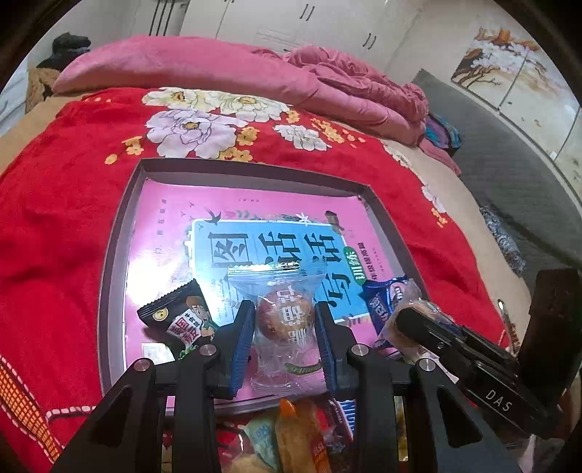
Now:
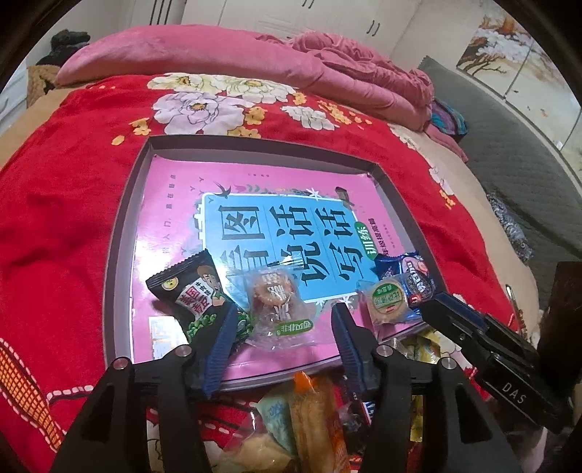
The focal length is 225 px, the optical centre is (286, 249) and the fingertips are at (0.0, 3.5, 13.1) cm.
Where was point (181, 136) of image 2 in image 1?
[172, 160]
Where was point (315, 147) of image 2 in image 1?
[306, 171]
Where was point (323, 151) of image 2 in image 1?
[314, 174]
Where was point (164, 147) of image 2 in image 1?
[156, 170]
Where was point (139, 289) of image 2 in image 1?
[132, 315]
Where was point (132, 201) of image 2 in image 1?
[123, 226]
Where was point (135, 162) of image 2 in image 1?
[127, 186]
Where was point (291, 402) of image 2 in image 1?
[277, 426]
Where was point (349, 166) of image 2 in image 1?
[340, 189]
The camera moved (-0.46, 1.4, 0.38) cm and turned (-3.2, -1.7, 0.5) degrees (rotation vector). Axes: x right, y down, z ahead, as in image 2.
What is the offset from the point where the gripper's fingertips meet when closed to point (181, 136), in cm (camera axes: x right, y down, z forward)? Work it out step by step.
In image 1: (172, 160)
Lens distortion: too large to triangulate
Depth by eye ≈ 19.5 cm
Right of the camera ≈ -11.0 cm
Down from the camera ≈ -11.8 cm
From the fingertips = (right, down, depth) - fingertips = (-11.0, -11.8, 19.5) - (0.0, 3.5, 13.1) = (-11.0, -15.3, 6.4) cm
Is that point where the fingertips would close? no
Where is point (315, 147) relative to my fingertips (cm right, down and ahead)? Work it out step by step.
In image 1: (306, 171)
Lens distortion: small
Without the rotation = (306, 171) rotated by (3.2, 1.7, -0.5) degrees = (312, 156)
Shift in y = 156 - 147 = 9 px, too small to triangulate
Depth by eye ≈ 25.5 cm
Right of the camera ≈ 3.6 cm
Down from the camera ≈ -12.6 cm
From the fingertips = (right, down, depth) - fingertips = (3.6, -12.6, 25.5) - (0.0, 3.5, 13.1) = (3.6, -16.1, 12.4) cm
Is that point where the fingertips would close? no
